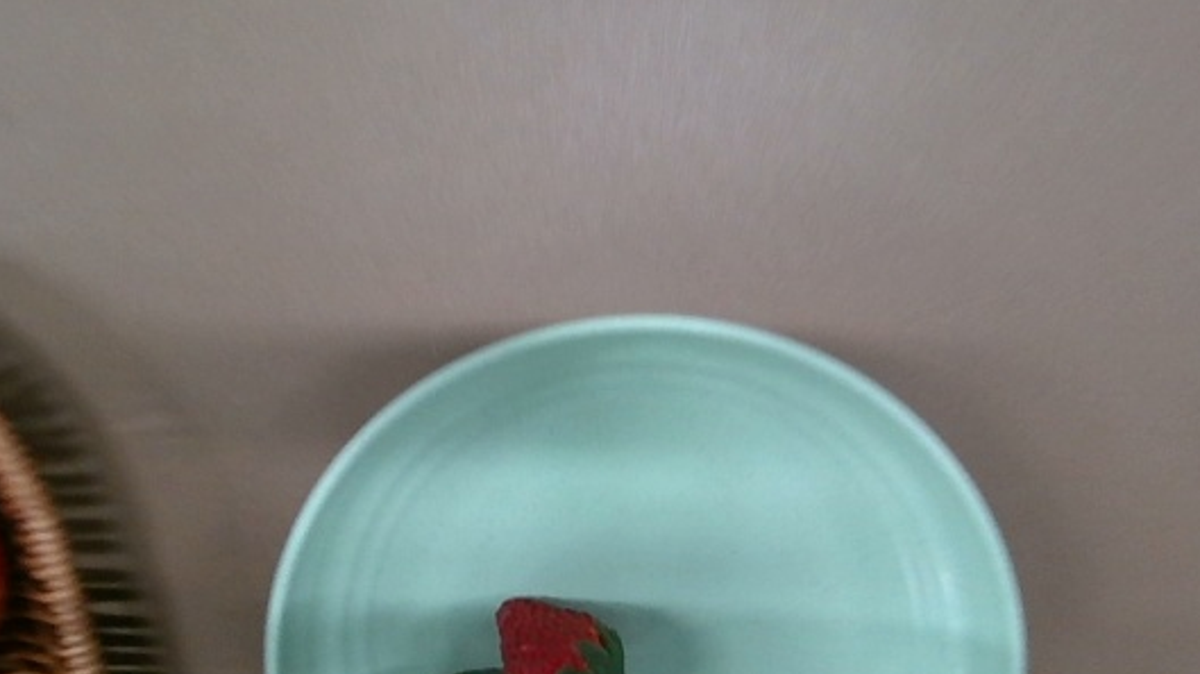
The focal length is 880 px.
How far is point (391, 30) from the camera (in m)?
0.219
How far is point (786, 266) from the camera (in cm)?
23.0
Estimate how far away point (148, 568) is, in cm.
25.2
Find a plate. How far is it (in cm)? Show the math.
Location: (915, 486)
Edges: (266, 638), (1024, 638)
Span in the image = 1024 - 266 = 758 px
True span: about 19.5 cm
Depth = focal length * true span / span in the image = 880 * 19.5 / 758 = 22.6 cm
